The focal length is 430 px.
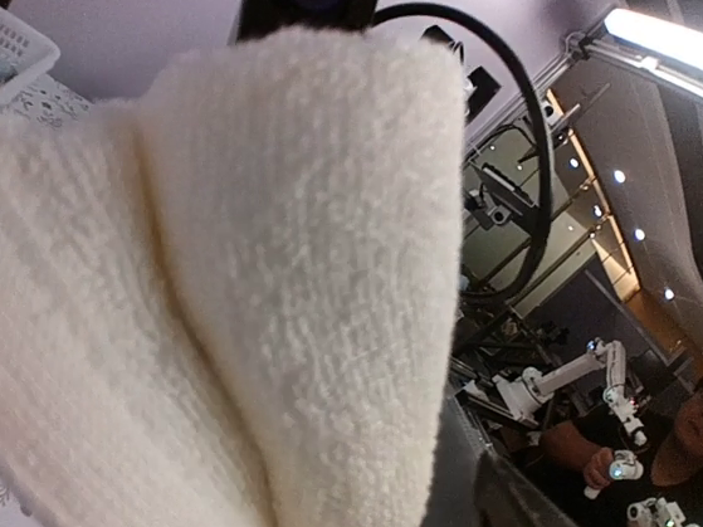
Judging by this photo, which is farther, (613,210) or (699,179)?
(613,210)

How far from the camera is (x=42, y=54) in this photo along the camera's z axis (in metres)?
0.369

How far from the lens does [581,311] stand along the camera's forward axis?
10.332ft

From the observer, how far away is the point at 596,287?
311.3 centimetres

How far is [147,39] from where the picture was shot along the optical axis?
1.950ft

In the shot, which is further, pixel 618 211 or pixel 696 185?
pixel 618 211

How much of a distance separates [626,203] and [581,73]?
1755 millimetres

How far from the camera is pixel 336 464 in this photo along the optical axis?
0.192 feet

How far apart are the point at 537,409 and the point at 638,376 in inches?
95.71

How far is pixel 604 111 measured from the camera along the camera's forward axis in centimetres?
301.8

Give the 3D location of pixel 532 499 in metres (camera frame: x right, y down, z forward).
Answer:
(0.037, 0.048, 0.074)

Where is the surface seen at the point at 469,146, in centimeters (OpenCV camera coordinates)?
(26.0, -25.6, 89.6)

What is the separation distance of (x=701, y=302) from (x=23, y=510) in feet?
17.592

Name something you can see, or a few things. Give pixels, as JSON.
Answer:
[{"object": "cream towel", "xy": [253, 278]}]

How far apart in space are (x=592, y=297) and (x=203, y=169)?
366.7 centimetres

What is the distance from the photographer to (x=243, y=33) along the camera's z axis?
0.100 meters

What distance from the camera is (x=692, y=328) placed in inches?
158.62

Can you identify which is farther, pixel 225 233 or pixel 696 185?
pixel 696 185
